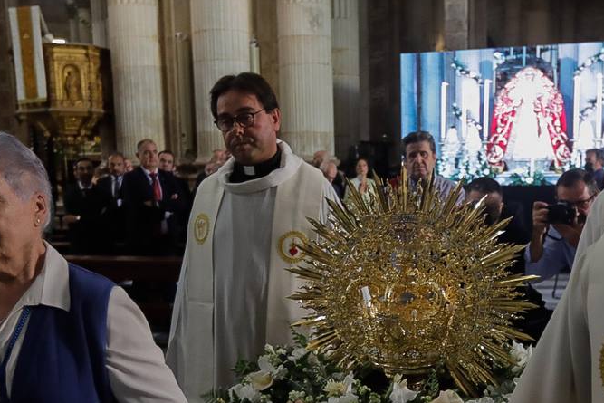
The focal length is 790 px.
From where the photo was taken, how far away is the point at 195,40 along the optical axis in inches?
436

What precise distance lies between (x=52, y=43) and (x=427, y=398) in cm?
1081

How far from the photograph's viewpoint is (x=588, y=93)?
12.7 m

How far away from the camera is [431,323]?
2.39 m

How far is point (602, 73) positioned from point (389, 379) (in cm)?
1138

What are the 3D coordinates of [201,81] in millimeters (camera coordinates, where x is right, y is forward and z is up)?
(-1368, 11042, 1623)

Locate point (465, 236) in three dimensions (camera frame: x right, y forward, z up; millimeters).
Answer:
(495, 2369, -108)

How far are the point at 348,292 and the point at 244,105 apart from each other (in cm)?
100

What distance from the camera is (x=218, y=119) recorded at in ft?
10.5

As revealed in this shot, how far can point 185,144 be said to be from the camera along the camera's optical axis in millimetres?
11824

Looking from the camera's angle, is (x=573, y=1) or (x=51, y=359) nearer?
(x=51, y=359)

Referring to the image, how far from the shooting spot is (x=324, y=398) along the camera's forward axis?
7.76ft

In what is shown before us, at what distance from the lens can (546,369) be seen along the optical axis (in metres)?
1.50

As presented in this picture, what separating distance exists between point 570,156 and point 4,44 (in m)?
15.1

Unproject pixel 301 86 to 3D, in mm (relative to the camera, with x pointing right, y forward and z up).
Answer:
(-7, 11271, 1589)

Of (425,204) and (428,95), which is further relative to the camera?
(428,95)

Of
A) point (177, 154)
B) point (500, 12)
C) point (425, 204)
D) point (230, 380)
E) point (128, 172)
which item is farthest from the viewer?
point (500, 12)

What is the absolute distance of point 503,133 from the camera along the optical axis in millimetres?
13105

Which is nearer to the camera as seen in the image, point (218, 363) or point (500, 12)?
point (218, 363)

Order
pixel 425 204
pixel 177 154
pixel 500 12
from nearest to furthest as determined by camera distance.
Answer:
pixel 425 204
pixel 177 154
pixel 500 12

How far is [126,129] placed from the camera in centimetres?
1150

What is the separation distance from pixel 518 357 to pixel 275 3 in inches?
394

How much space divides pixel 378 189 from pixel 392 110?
1527cm
